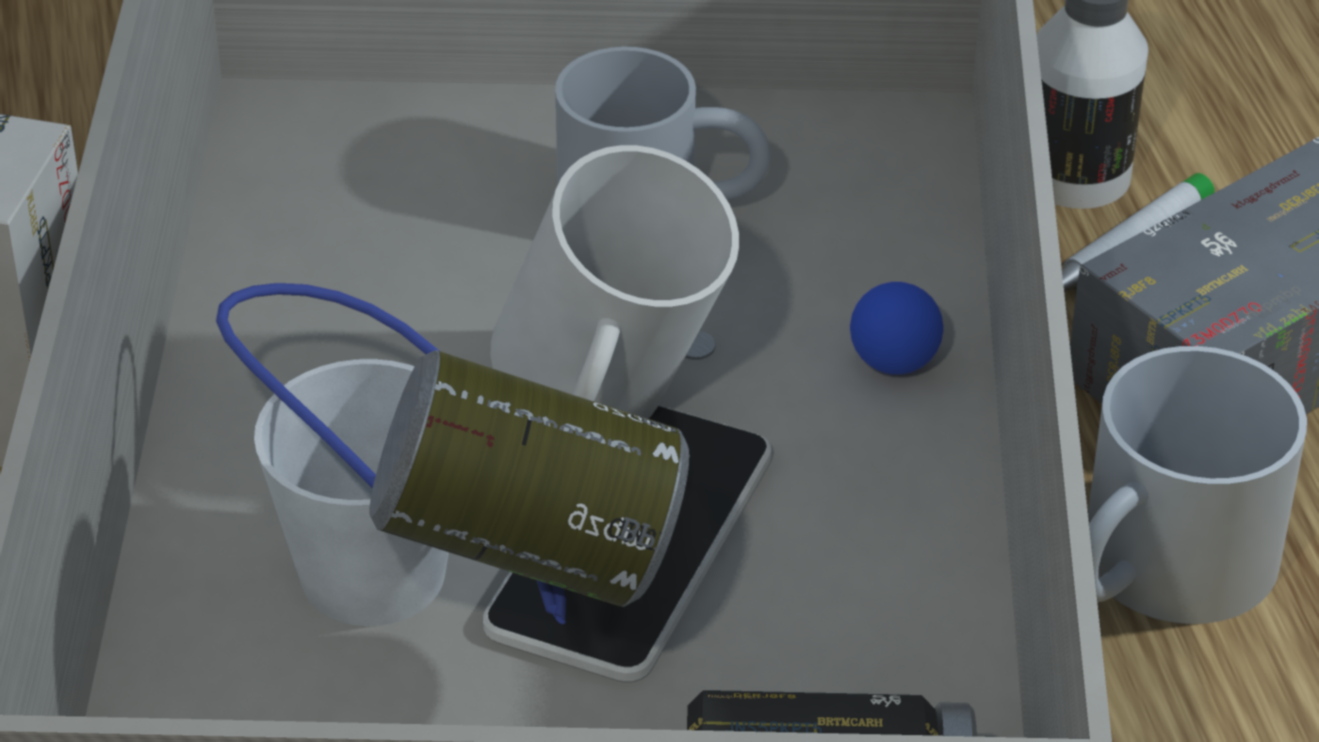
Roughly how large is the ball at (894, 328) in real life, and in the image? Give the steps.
Physical span ≈ 4.2 cm
Edge pixels: (850, 328), (943, 328)
Apparent span = 943 − 850 = 93 px
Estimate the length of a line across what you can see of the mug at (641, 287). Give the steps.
Physical span ≈ 8.0 cm
Edge pixels: (533, 239), (705, 316)
Apparent span = √((705 − 533)² + (316 − 239)²) = 188 px
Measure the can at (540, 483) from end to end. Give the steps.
Physical span ≈ 11.9 cm
Edge pixels: (388, 434), (674, 527)
Apparent span = √((674 − 388)² + (527 − 434)²) = 301 px
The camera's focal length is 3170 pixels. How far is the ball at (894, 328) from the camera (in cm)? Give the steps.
Distance = focal length × physical span / apparent span = 3170 × 4.2 / 93 = 143.2 cm
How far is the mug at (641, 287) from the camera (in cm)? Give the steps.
Distance = focal length × physical span / apparent span = 3170 × 8.0 / 188 = 134.9 cm
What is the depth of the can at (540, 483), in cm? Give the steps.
Distance = focal length × physical span / apparent span = 3170 × 11.9 / 301 = 125.3 cm
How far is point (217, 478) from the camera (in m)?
1.410
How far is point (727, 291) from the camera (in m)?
1.507
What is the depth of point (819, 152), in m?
1.587
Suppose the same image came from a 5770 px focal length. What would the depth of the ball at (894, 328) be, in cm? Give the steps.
Distance = focal length × physical span / apparent span = 5770 × 4.2 / 93 = 260.6 cm
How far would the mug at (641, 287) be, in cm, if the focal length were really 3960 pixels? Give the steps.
Distance = focal length × physical span / apparent span = 3960 × 8.0 / 188 = 168.5 cm
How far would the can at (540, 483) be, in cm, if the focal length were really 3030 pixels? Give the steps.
Distance = focal length × physical span / apparent span = 3030 × 11.9 / 301 = 119.8 cm
